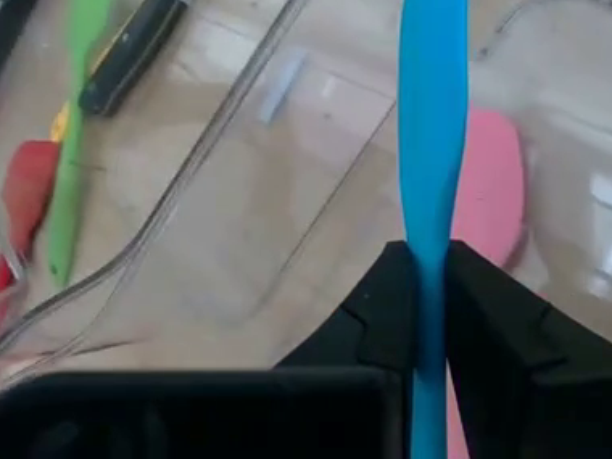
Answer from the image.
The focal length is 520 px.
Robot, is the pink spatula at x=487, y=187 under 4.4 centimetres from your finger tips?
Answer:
Nope
